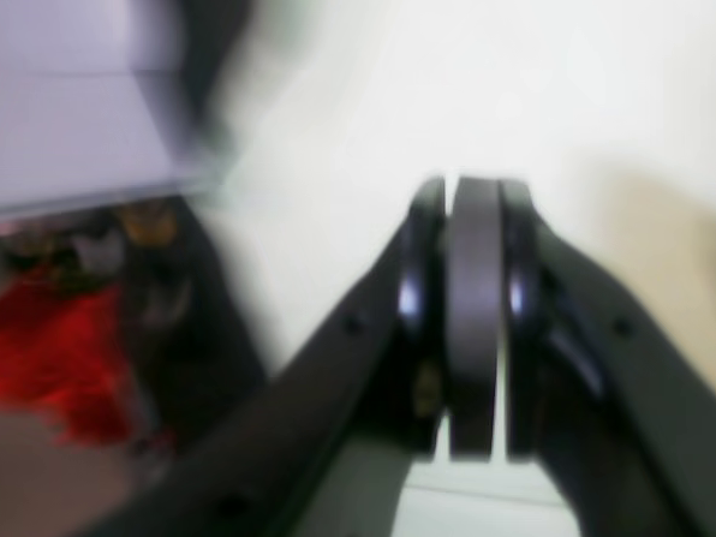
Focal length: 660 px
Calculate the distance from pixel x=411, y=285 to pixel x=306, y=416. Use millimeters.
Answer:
Looks like 27 millimeters.
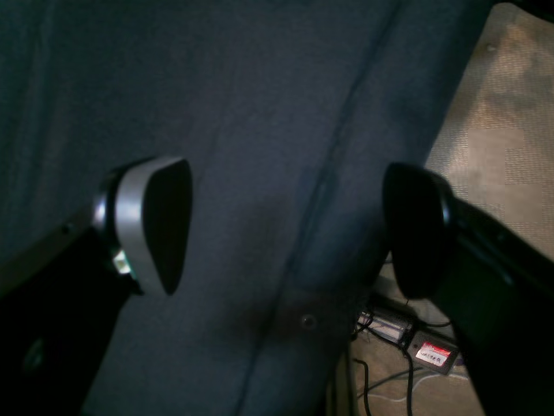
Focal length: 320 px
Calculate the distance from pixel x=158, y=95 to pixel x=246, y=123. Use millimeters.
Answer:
Looks like 77 millimeters.
